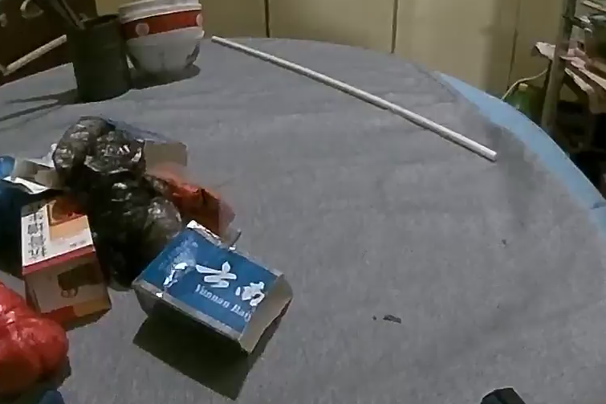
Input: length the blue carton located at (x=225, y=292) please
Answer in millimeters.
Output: 75 millimeters
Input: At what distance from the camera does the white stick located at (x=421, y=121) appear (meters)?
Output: 0.502 meters
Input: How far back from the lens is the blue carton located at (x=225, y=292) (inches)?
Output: 10.1 inches
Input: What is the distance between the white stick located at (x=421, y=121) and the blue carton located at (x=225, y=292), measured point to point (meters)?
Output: 0.347 meters
